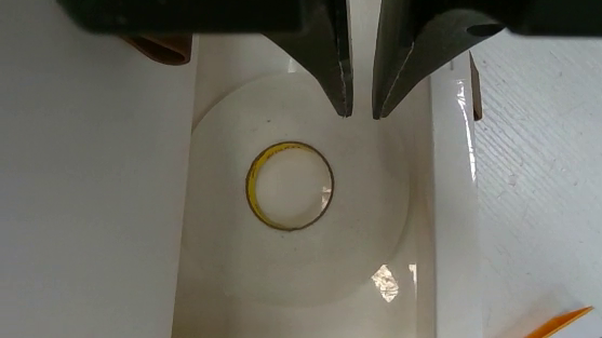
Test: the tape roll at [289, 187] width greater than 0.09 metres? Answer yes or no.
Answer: no
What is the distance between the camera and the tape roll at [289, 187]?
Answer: 0.215 metres
